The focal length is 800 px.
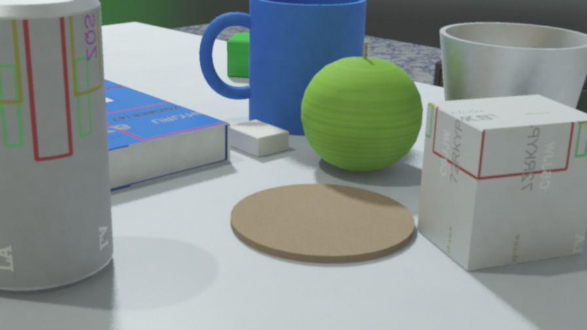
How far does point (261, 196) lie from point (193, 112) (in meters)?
0.106

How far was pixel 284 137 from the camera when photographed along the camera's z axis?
20.89 inches

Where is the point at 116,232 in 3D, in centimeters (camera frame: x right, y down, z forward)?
(-8.9, 3.4, 40.3)

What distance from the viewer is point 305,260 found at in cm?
37.7

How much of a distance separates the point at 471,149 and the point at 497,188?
0.072ft

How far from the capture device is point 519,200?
36.9 centimetres

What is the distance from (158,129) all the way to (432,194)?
17.8 centimetres

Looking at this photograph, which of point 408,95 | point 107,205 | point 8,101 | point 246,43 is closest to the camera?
point 8,101

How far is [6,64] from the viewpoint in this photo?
30.5 cm

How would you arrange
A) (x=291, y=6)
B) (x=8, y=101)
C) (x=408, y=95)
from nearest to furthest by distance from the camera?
(x=8, y=101) → (x=408, y=95) → (x=291, y=6)

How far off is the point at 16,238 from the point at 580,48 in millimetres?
306

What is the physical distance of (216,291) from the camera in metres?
0.348

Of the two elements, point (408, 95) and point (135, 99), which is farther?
point (135, 99)

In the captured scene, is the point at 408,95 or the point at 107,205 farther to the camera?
the point at 408,95

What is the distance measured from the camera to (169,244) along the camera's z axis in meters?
0.392

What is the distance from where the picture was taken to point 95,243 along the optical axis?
34.9 centimetres

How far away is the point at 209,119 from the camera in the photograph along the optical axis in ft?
1.671

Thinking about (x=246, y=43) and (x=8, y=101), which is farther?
(x=246, y=43)

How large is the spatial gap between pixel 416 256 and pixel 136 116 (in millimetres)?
215

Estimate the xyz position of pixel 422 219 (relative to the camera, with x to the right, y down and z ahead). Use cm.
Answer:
(6.6, 2.8, 40.9)

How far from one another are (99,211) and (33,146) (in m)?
0.045

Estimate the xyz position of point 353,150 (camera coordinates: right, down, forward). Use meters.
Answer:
(0.035, -0.009, 0.469)

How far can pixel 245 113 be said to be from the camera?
0.619 metres
